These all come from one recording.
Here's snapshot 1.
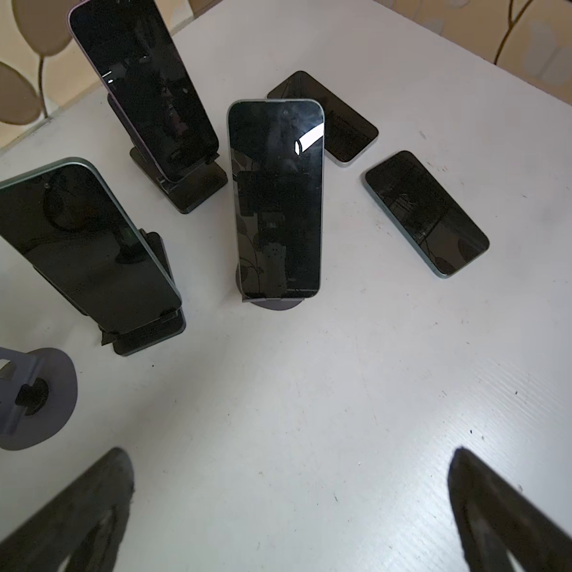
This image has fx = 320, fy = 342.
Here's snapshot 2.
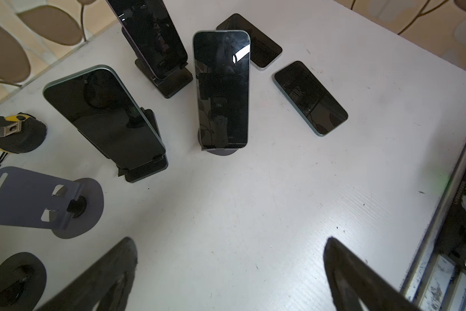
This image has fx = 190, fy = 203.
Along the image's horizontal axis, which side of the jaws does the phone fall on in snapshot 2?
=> right
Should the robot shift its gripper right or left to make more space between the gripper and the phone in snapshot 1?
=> left
